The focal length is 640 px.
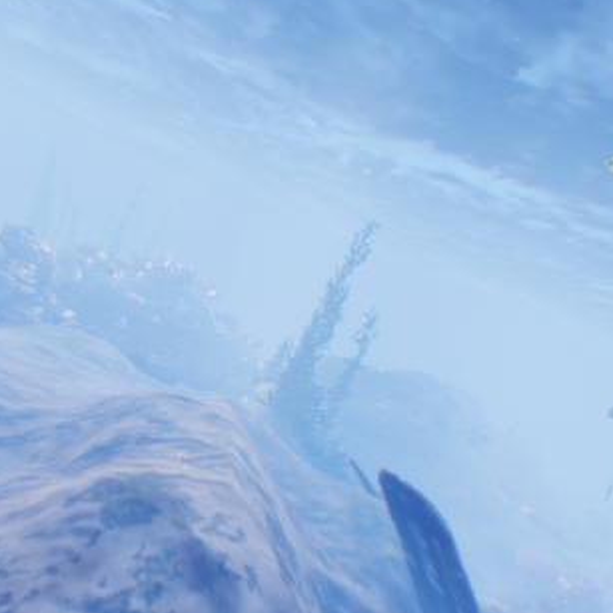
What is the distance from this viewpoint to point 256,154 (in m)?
43.2

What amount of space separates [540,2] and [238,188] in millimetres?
52701

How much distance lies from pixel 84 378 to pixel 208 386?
1035 centimetres

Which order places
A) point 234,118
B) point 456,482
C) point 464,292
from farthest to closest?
point 464,292, point 234,118, point 456,482

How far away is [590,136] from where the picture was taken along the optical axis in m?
19.9

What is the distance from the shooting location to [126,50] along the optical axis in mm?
30741

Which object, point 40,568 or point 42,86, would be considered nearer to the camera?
point 40,568

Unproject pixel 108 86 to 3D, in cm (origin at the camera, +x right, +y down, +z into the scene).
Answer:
(-1290, -1387, 4131)

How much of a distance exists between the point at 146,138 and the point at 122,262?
93.8ft

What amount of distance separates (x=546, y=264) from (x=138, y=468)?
1392 inches

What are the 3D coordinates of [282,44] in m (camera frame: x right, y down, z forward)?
(-1.03, -8.26, 22.09)

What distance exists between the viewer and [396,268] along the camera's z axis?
7657 cm

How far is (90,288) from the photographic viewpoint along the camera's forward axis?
27938 mm

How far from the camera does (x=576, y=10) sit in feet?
46.9

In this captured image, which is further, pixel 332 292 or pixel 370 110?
pixel 370 110

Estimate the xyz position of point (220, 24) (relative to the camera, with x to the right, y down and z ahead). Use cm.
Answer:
(-310, -922, 2252)

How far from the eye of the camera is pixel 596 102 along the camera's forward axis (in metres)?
17.8

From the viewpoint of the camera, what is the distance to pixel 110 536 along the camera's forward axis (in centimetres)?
562

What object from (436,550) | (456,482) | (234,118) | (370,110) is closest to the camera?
(436,550)

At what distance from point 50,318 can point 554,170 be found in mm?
17868

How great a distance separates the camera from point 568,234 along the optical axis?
102 feet

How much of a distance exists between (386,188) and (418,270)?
32914 millimetres

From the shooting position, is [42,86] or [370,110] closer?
[370,110]
